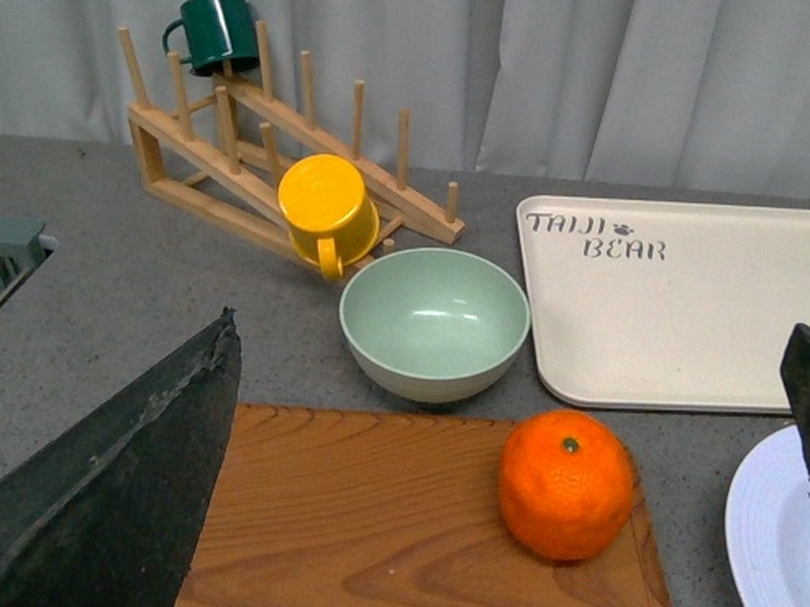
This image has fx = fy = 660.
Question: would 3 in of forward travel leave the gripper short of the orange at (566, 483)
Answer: yes

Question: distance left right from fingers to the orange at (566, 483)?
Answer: It's 0.051 m right.

